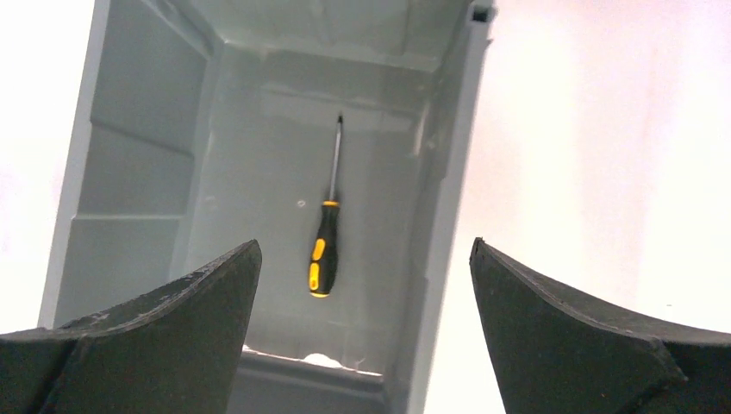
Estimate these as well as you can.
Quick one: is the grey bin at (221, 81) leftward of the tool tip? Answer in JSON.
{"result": true}

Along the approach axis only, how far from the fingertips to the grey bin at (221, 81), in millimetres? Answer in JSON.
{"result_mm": 301}

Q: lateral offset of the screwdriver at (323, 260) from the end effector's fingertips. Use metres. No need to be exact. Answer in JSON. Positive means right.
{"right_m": -0.05}

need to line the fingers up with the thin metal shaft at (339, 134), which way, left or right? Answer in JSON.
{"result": "left"}

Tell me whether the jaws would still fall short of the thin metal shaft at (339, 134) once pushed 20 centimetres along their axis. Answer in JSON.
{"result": true}

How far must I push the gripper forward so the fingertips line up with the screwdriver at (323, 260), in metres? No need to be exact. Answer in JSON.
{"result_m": 0.12}

